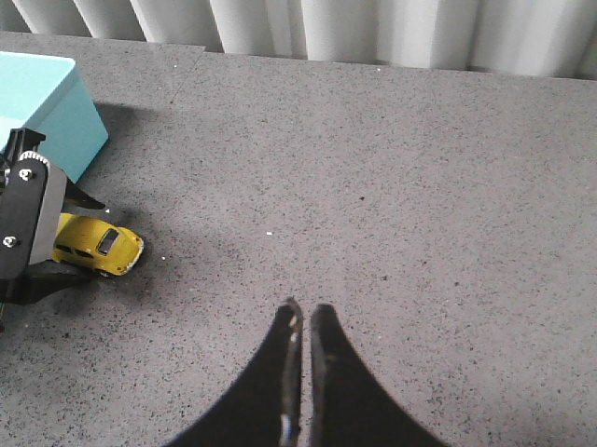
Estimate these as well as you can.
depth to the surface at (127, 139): 55.4 cm
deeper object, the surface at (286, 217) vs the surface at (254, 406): the surface at (286, 217)
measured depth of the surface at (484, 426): 32.8 cm
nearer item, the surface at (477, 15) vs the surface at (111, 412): the surface at (111, 412)
